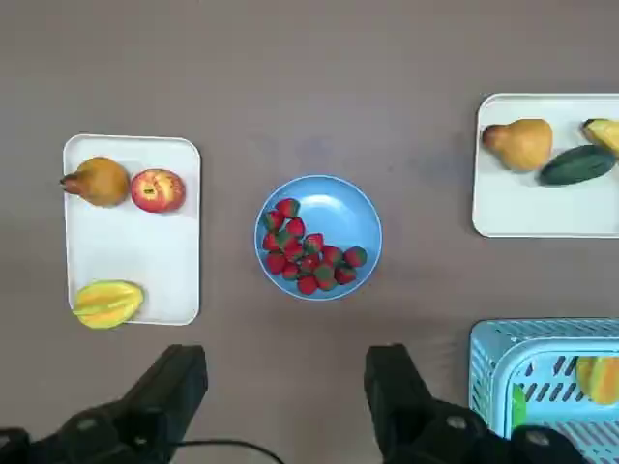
Could you estimate how far pixel (281, 219) is from the camera?
Answer: roughly 580 millimetres
Could you estimate how far pixel (510, 317) is from the camera?
Answer: roughly 618 millimetres
Could you estimate how far pixel (504, 78) is from the camera?
Answer: roughly 571 millimetres
Could you estimate how far pixel (441, 127) is from the camera?
Answer: roughly 582 millimetres
Could you estimate how far pixel (503, 414) is from the camera?
Answer: roughly 465 millimetres
Could you estimate how far pixel (137, 308) is from the camera?
Answer: roughly 630 millimetres
